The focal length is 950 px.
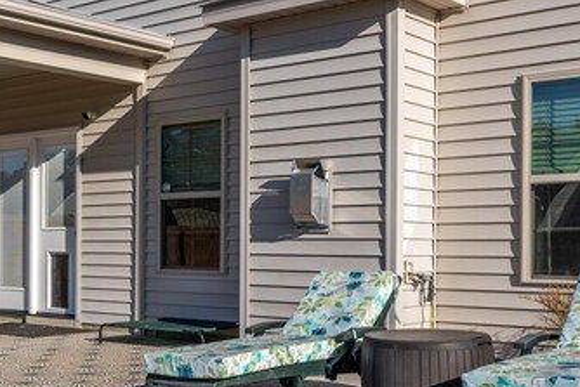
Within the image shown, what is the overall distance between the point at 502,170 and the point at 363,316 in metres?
1.83

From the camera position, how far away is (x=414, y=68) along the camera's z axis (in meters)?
7.45

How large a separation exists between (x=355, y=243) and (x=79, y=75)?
347cm

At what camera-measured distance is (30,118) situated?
10836 millimetres

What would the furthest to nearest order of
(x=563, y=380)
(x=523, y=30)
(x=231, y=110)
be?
(x=231, y=110) > (x=523, y=30) > (x=563, y=380)

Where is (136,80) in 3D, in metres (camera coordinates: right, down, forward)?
(-1.56, -1.14, 9.64)

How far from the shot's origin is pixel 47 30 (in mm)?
8465

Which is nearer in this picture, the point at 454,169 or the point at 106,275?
the point at 454,169

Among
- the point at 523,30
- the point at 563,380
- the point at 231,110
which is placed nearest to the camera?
the point at 563,380

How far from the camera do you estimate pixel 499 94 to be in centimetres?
746

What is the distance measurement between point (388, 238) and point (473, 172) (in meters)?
0.93

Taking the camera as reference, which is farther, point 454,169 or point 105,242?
point 105,242

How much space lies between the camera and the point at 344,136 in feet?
24.5

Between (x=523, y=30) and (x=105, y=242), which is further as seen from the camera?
(x=105, y=242)

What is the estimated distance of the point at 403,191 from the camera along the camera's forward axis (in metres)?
7.21

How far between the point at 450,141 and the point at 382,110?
73 centimetres

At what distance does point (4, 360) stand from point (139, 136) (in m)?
2.90

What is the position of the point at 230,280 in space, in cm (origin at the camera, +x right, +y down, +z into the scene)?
(-56, 81, 888)

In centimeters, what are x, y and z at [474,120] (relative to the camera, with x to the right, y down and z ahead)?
(142, -56, 755)

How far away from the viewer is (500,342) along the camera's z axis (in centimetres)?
727

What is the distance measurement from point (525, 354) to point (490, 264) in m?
2.05

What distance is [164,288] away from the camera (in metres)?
9.43

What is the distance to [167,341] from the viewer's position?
29.8 feet
